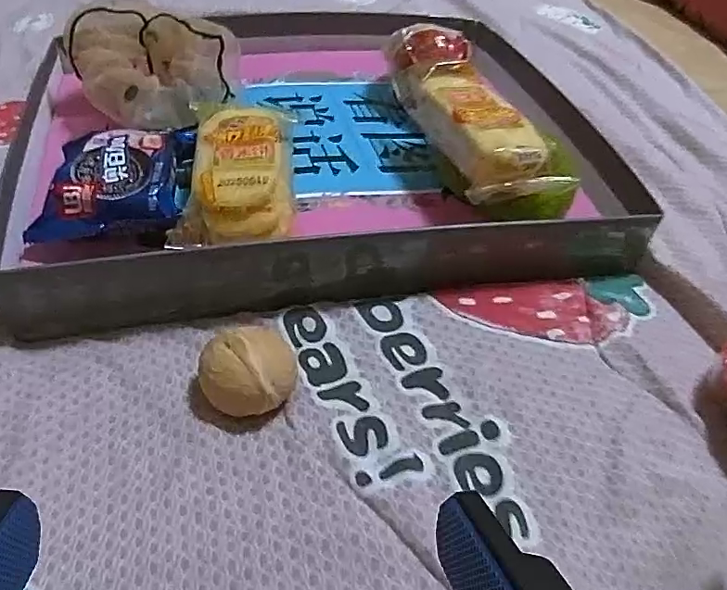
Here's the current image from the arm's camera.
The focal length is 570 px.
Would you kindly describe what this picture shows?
A gripper is over a patterned cloth with a round tan walnut on it, near a shallow grey-rimmed tray holding packaged snacks and other items.
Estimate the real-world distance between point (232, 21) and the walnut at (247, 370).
27.8cm
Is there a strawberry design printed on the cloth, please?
Yes, there is.
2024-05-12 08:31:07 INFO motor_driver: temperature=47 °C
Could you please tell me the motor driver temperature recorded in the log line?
The recorded motor driver temperature is 47 °C.
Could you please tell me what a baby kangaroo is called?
A joey.
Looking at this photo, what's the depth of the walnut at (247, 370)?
17.7cm
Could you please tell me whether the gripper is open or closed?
The gripper is open.
